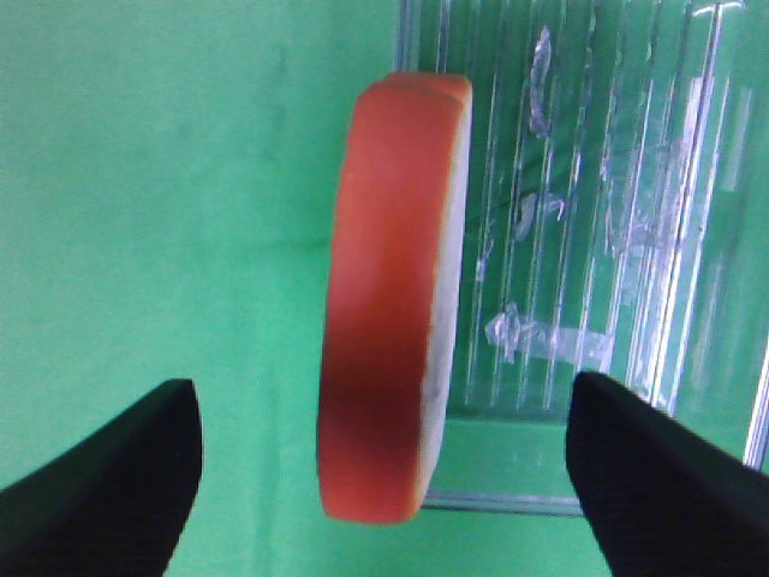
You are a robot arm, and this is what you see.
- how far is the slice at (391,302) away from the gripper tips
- The gap from the gripper tips to the slice at (391,302) is around 1.2 in.
